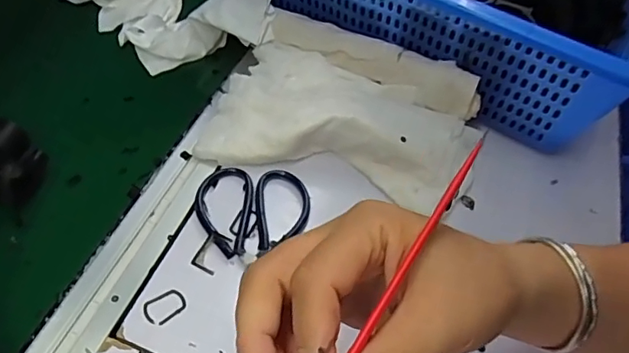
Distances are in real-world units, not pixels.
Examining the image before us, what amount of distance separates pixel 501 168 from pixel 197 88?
0.895 ft

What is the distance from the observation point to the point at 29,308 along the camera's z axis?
12.62 inches

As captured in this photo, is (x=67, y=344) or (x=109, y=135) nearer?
(x=67, y=344)

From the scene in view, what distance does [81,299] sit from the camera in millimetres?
325

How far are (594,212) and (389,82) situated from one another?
0.613 ft

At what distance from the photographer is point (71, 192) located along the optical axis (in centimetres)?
38.4

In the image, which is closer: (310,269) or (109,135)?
(310,269)

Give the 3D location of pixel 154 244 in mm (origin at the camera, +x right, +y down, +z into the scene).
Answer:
(-113, 48, 358)

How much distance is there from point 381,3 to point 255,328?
0.312 m

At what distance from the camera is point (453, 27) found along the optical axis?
40.8 cm

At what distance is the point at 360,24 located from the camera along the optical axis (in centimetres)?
46.2

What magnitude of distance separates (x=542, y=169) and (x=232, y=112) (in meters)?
0.258

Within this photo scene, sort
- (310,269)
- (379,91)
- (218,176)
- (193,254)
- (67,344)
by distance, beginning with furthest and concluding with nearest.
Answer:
1. (379,91)
2. (218,176)
3. (193,254)
4. (67,344)
5. (310,269)

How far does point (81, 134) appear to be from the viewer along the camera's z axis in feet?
1.382

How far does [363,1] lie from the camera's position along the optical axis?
0.440 metres

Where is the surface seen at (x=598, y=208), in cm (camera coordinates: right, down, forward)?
(21.7, 2.5, 42.7)

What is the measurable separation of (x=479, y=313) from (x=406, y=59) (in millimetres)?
264

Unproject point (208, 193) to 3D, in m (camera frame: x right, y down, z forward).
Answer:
(-0.079, 0.013, 0.386)

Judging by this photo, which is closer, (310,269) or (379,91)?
(310,269)

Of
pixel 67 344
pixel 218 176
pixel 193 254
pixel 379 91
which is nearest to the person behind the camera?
pixel 67 344

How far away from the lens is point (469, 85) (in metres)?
0.426

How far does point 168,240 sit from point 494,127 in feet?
0.946

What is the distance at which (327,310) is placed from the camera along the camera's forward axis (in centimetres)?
19.3
